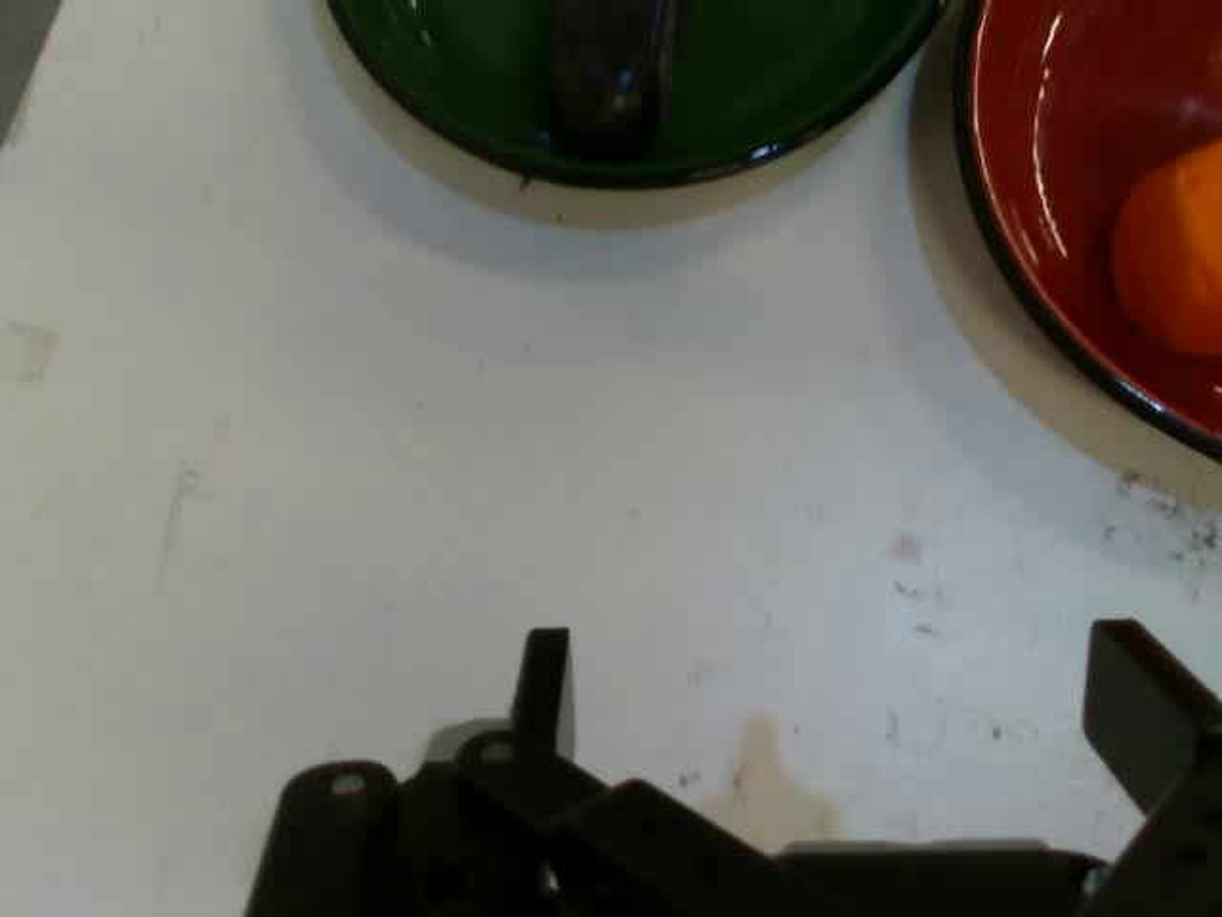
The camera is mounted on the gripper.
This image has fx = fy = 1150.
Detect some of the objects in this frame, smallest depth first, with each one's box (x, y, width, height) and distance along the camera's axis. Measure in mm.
orange ball: [1113, 139, 109, 216], 342 mm
dark purple eggplant: [550, 0, 132, 159], 364 mm
red bowl: [957, 0, 265, 460], 388 mm
green plate: [328, 0, 617, 187], 399 mm

